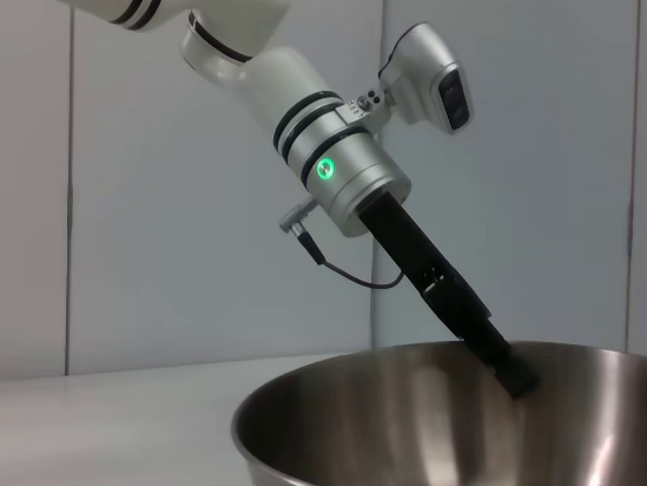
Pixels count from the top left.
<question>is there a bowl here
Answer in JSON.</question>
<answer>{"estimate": true}</answer>
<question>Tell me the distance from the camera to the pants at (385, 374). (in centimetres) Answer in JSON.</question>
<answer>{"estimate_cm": null}</answer>
